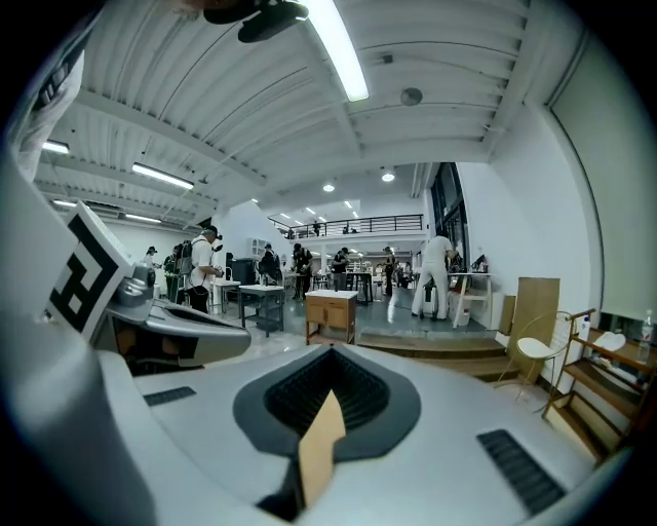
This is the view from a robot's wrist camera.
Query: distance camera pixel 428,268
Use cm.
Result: About 231.5 cm
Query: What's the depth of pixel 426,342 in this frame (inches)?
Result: About 62.8 in
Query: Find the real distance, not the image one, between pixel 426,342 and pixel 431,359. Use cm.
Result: About 24.3 cm
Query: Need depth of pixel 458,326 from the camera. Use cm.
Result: About 178.1 cm
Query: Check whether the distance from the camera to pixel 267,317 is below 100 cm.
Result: No
